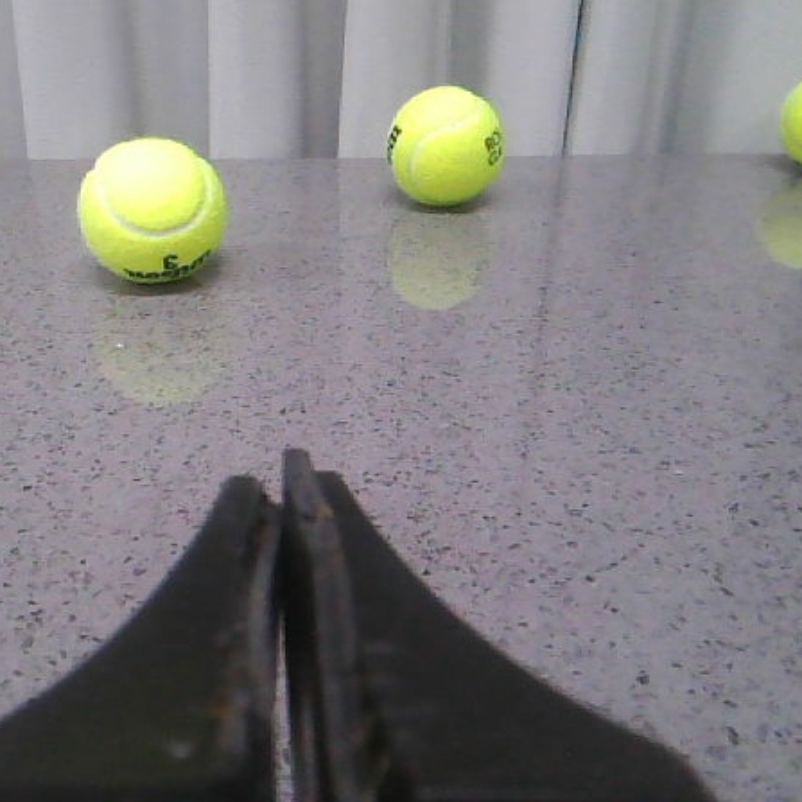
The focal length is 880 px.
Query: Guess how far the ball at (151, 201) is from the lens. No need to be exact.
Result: About 38 cm.
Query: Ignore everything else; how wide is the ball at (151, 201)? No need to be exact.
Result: About 7 cm.
